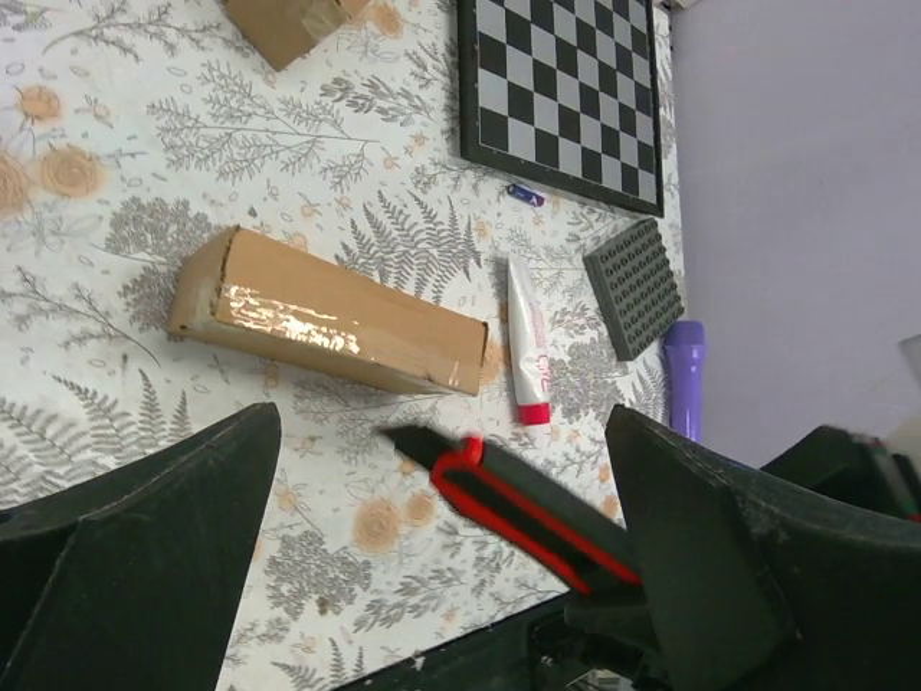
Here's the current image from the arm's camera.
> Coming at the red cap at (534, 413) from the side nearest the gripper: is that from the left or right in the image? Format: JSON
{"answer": "left"}
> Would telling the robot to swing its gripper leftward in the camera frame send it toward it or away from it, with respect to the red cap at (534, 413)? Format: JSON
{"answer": "away from it"}
